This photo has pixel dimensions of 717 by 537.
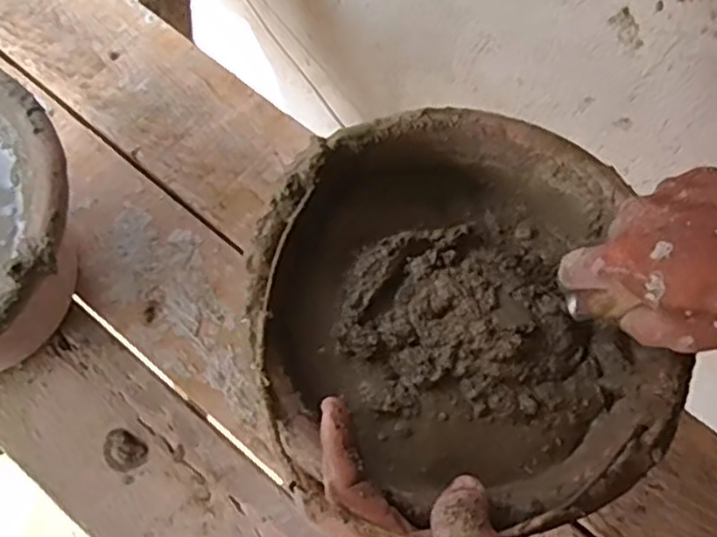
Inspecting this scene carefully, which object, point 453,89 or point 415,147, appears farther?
point 453,89

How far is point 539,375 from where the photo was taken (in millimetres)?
389

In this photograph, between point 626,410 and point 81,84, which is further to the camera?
point 81,84

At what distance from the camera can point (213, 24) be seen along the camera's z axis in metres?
1.282

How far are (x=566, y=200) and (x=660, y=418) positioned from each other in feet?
0.505

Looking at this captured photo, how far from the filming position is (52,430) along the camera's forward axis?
0.541m

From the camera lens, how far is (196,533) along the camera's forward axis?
515 mm

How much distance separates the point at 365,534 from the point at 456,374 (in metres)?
0.111

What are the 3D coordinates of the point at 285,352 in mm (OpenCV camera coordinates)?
(-38, 45, 366)

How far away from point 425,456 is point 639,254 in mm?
154

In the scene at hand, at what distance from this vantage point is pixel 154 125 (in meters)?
0.615

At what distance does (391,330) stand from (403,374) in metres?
0.026

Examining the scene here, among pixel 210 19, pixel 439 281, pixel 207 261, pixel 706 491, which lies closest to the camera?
pixel 439 281

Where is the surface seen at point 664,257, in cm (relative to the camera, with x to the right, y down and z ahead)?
(13.8, -0.5, 30.6)

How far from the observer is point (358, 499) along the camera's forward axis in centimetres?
31.3

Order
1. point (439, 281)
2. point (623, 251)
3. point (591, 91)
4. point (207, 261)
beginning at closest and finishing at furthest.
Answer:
point (623, 251), point (439, 281), point (207, 261), point (591, 91)

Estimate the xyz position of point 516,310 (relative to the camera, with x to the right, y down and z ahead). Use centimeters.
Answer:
(9.4, 2.5, 40.6)

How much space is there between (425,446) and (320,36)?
2.823 ft

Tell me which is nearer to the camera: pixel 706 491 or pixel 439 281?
pixel 439 281

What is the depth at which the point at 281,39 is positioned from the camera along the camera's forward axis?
114.6 centimetres

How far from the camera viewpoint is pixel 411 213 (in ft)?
1.445

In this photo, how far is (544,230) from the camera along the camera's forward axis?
46.1 cm

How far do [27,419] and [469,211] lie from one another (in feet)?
1.231
